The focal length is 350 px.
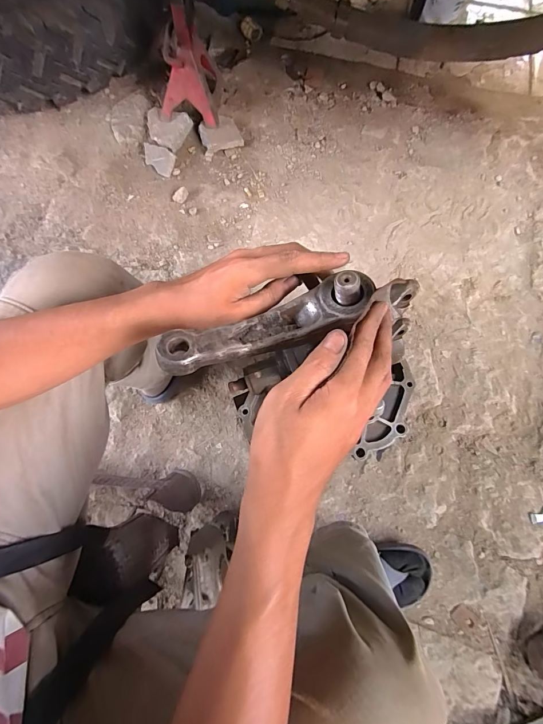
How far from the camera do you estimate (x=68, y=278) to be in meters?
0.337

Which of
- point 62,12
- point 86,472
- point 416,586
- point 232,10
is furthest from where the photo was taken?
point 232,10

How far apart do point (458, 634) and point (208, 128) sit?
1.284 metres

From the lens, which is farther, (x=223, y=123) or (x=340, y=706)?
(x=223, y=123)

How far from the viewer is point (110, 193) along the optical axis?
927 millimetres

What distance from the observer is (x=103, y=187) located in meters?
0.934

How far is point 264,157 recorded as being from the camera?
36.91 inches

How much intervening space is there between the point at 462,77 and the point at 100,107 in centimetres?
109.5

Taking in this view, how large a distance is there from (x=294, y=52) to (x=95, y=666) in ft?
4.627

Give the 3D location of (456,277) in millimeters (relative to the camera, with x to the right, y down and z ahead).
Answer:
(461, -216, 856)

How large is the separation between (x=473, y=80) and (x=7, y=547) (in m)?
1.483

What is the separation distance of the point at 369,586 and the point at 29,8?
1.301m

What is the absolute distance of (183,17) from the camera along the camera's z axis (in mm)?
725

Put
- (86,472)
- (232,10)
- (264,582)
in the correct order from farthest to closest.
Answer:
(232,10) > (86,472) > (264,582)

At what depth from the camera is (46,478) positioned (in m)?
0.373

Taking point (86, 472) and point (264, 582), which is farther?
point (86, 472)

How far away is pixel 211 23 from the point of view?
3.220ft

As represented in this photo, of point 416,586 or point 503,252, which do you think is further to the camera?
point 503,252

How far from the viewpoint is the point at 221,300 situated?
28.4 centimetres

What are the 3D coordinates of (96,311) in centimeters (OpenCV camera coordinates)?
(-14.8, -4.5, 29.2)

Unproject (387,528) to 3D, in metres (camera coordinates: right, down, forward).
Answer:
(0.229, 0.322, 0.723)

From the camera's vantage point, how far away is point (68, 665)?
326 mm

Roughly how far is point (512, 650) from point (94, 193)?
53.98 inches
